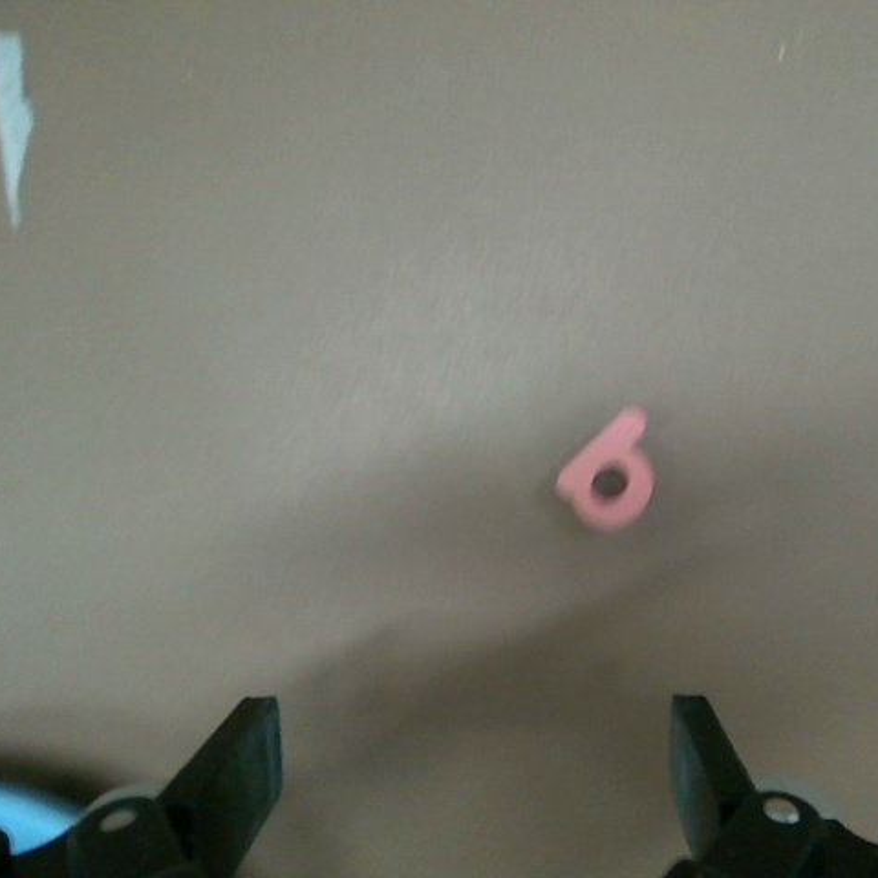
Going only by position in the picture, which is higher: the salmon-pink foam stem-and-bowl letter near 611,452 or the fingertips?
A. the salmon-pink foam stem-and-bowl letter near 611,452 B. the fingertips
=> A
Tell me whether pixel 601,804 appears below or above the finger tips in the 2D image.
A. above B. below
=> B
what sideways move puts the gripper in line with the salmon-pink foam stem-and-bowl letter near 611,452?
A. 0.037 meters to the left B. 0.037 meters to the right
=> B
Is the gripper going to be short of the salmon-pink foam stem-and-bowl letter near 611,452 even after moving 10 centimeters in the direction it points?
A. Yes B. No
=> B
